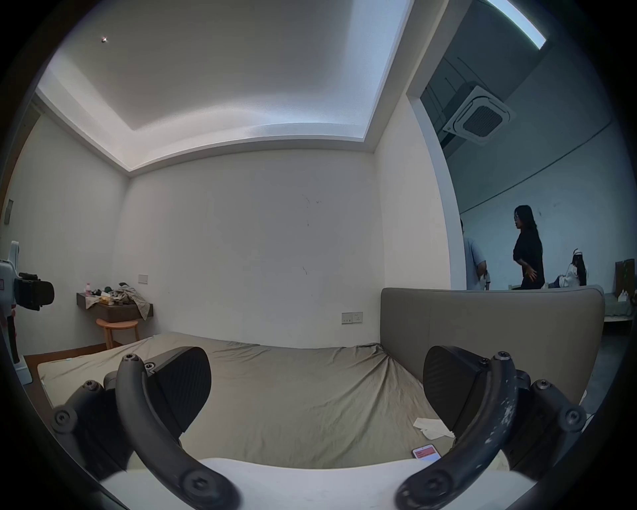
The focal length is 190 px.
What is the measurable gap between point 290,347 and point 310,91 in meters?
2.410

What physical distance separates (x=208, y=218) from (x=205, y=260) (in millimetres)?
396

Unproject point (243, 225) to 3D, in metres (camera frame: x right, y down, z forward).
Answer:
(-0.668, -0.265, 1.574)

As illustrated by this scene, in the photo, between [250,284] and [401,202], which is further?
[250,284]

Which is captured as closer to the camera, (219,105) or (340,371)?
(340,371)

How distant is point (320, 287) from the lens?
150.9 cm

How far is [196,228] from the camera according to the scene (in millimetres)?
1557

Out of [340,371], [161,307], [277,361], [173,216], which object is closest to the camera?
[340,371]

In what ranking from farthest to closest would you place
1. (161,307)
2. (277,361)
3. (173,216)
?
(173,216), (161,307), (277,361)

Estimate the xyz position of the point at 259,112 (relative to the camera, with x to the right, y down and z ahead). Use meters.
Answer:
(-0.639, -1.554, 1.603)

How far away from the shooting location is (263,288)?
1.497 m

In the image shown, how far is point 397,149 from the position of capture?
121.2 centimetres

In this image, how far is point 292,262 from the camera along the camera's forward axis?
1.534 m

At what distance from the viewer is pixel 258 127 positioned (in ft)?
5.460

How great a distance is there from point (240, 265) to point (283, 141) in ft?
4.096

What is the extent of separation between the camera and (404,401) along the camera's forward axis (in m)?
0.615

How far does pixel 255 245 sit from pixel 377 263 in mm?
1046

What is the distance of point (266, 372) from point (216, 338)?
29.71 inches

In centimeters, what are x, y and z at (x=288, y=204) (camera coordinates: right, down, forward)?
(-26.8, -45.5, 161.4)

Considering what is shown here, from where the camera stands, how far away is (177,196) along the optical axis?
1.606 m

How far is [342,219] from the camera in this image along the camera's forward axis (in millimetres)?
1600

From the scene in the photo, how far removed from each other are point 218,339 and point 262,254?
862 millimetres

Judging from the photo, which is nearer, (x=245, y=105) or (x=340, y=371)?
(x=340, y=371)
